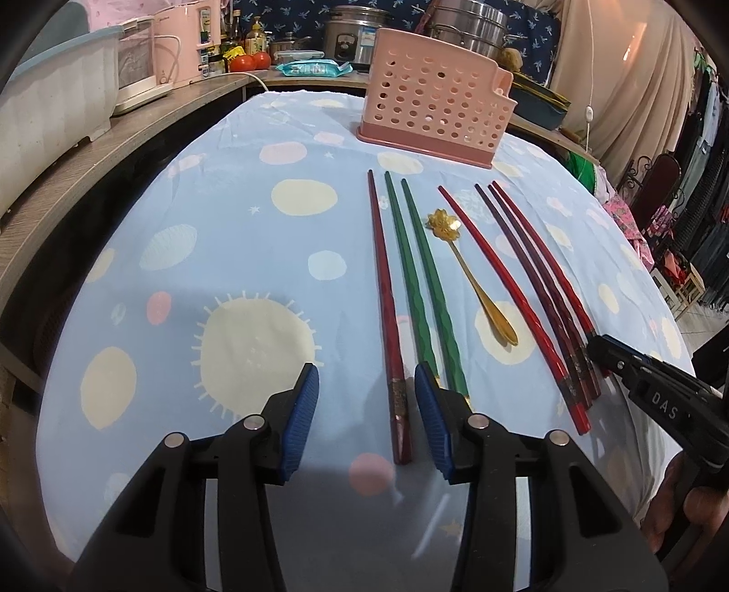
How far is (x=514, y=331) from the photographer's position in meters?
0.155

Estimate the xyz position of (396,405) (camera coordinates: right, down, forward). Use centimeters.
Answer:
(1.4, 5.0, 12.2)

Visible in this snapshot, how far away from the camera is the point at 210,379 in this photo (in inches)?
4.54

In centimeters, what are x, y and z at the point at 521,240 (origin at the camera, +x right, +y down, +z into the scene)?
(14.1, -5.0, 22.2)

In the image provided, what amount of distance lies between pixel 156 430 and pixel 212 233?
0.133m

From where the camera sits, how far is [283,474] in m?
0.063

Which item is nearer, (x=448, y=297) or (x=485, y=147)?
(x=448, y=297)

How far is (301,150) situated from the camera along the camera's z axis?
10.28 inches

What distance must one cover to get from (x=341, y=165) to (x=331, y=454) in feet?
0.792

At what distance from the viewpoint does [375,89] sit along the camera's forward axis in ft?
0.827

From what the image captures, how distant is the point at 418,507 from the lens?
0.094 metres

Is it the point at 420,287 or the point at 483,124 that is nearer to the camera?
the point at 420,287

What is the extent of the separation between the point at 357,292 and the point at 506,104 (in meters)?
0.308

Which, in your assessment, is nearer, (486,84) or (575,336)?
(575,336)

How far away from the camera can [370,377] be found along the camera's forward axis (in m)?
0.130

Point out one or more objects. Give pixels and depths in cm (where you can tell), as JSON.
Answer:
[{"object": "pink kettle", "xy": [182, 41]}, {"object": "dark red chopstick", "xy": [385, 291], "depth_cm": 16.2}, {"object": "gold flower-ended spoon", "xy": [474, 278], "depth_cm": 18.3}, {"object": "white bin", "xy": [49, 105]}, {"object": "blue dotted tablecloth", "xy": [227, 191], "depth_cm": 20.4}]

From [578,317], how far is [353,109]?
438 millimetres

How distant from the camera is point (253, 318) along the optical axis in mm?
139
